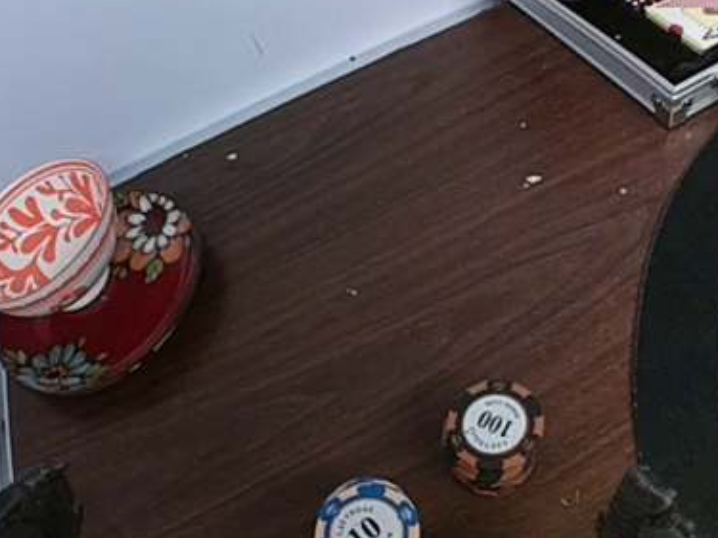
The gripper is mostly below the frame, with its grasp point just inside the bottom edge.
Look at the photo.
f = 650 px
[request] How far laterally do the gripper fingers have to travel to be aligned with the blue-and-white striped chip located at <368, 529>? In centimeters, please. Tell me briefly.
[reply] Just about 1.1 centimeters to the right.
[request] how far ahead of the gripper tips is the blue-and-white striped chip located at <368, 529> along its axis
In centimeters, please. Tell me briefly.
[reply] Close to 8.2 centimeters.
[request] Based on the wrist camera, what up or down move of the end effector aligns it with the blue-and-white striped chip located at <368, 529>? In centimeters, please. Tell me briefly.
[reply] Should be 12.2 centimeters down.
